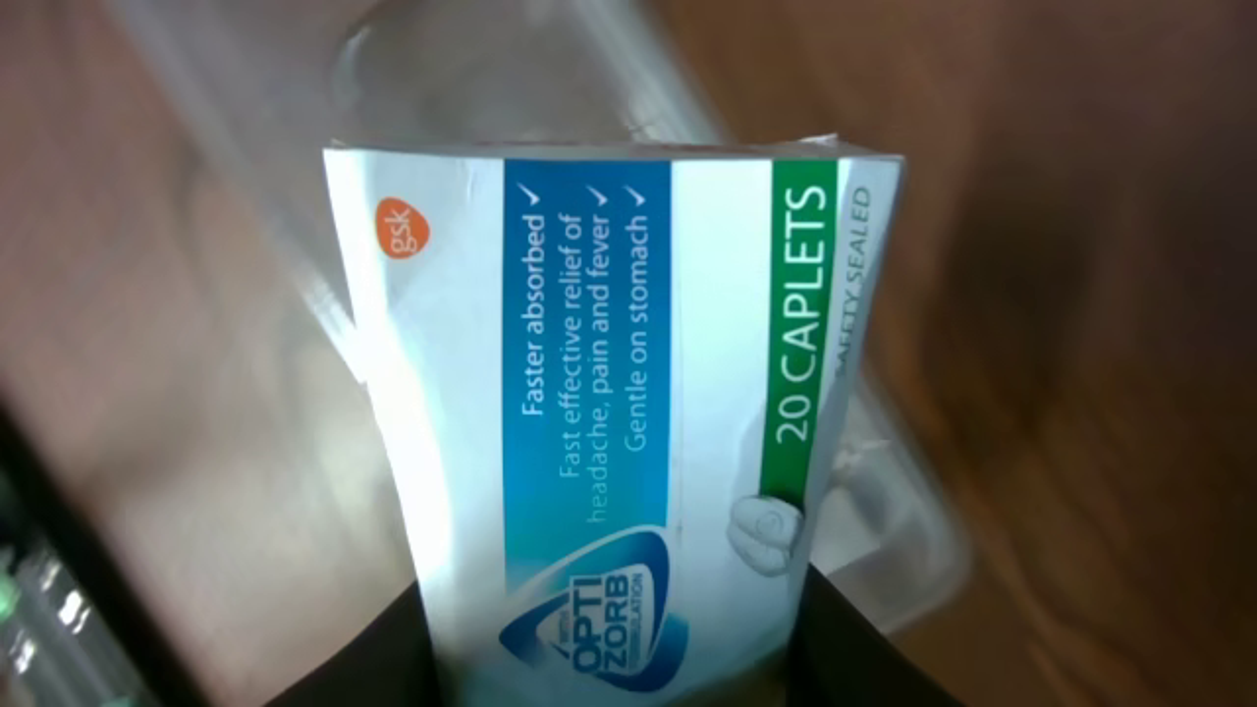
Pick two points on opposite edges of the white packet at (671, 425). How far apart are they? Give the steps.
Actual span ~ 4.7 cm
Opposite edges: (381, 427), (841, 424)
Span in pixels = sqrt((841 - 381)**2 + (427 - 424)**2) = 460 px
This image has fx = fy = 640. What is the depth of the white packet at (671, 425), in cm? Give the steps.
Depth = focal length * actual span / span in pixels = 640 * 4.7 / 460 = 6.5 cm
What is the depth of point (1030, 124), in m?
0.264
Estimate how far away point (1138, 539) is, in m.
0.280
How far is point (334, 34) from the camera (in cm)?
29.1
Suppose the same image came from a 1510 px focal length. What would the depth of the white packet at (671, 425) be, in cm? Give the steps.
Depth = focal length * actual span / span in pixels = 1510 * 4.7 / 460 = 15.4 cm
